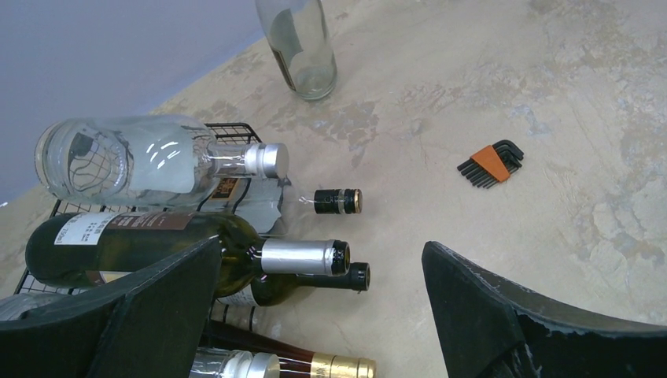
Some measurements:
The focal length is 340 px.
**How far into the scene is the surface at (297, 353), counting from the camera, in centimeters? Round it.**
Depth: 34 centimeters.

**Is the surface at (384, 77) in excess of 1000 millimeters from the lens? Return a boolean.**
False

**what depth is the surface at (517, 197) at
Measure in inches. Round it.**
16 inches.

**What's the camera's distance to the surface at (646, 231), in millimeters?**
Maybe 374 millimeters.

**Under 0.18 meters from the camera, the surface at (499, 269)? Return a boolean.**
False

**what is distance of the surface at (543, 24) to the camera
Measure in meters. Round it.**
Estimated at 0.52 meters.

